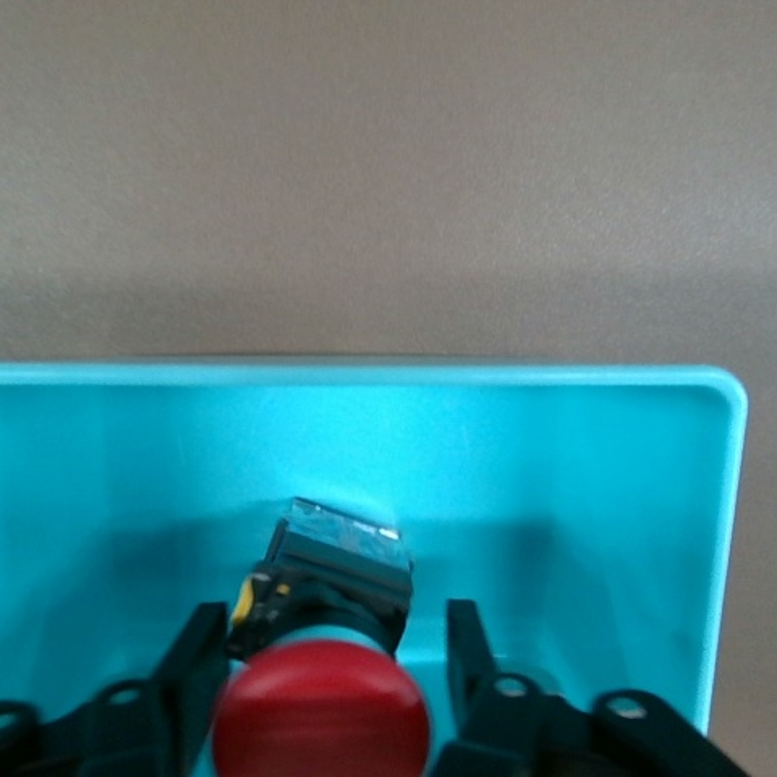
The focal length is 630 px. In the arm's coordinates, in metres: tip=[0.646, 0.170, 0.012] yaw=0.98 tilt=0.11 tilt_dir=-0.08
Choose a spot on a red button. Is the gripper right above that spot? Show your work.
Red button: pixel (321, 713)
Spot straight below the gripper: (338, 596)
Error right in the picture ≈ -0.001 m
Error up in the picture ≈ 0.022 m (measured in the arm's xy plane; from this camera angle, the point appears below the landing spot)
Picture right, in the arm's axes = (cos(yaw), sin(yaw)) = (cos(0.98), sin(0.98)) = (0.557, 0.830)
Picture up, in the arm's axes = (-sin(yaw), cos(yaw)) = (-0.830, 0.557)
Move = error right × picture right + error up × picture up = -0.001 × (0.557, 0.830) + 0.022 × (-0.830, 0.557) = (-0.019, 0.011) m
New position = tip + move = (0.646, 0.170) + (-0.019, 0.011) = (0.627, 0.181) m
Distance to move = √((-0.019)² + 0.011²) = 0.022 m
Lined up (within 0.02 m)? 0.022 ≥ 0.02, so no
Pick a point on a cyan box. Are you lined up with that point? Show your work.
Cyan box: pixel (49, 470)
Spot straight below the gripper: (338, 596)
Error right in the picture ≈ -0.064 m
Error up in the picture ≈ 0.050 m
Picture right, in the arm's axes = (cos(yaw), sin(yaw)) = (cos(0.98), sin(0.98)) = (0.557, 0.830)
Picture up, in the arm's axes = (-sin(yaw), cos(yaw)) = (-0.830, 0.557)
Move = error right × picture right + error up × picture up = -0.064 × (0.557, 0.830) + 0.050 × (-0.830, 0.557) = (-0.077, -0.025) m
New position = tip + move = (0.646, 0.170) + (-0.077, -0.025) = (0.569, 0.145) m
Distance to move = √((-0.077)² + (-0.025)²) = 0.081 m
Lined up (within 0.02 m)? 0.081 ≥ 0.02, so no
